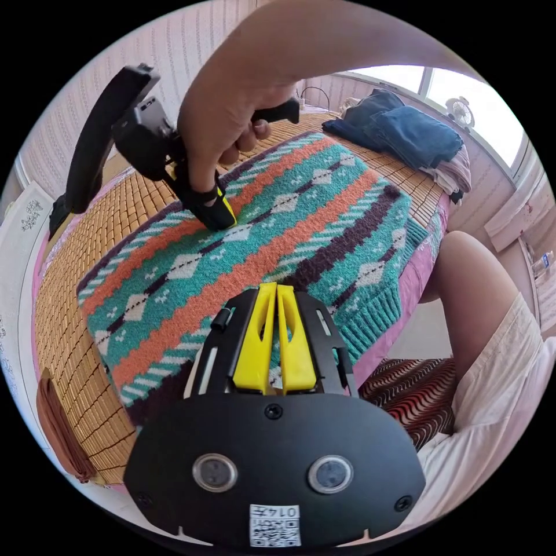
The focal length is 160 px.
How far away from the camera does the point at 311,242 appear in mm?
188

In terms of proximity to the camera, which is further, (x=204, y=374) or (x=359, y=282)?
(x=359, y=282)

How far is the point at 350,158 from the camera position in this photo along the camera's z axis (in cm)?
22.6

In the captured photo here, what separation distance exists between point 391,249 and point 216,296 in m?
0.223

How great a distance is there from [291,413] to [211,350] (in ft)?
0.153

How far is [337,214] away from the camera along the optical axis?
207mm

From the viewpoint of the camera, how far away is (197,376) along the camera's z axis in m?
0.059

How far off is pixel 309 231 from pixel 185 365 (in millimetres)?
204

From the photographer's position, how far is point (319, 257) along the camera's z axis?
0.180 m

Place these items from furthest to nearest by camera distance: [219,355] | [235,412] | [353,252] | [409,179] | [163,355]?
[409,179], [353,252], [163,355], [219,355], [235,412]

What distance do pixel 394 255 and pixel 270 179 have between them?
0.201 meters

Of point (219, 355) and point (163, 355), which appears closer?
point (219, 355)

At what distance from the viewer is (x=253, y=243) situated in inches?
7.16

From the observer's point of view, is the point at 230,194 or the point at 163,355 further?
the point at 230,194

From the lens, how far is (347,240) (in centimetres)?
19.2

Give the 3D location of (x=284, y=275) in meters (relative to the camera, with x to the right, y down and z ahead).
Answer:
(0.005, -0.008, 0.174)

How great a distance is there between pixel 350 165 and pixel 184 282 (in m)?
0.313

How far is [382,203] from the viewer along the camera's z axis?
0.214 m

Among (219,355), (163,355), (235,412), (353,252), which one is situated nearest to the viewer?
(235,412)

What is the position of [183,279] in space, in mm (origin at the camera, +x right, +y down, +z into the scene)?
(-106, -4, 162)

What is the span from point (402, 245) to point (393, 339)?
142 mm

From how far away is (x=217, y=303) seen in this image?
157 millimetres

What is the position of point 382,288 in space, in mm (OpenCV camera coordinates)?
(117, 6, 164)
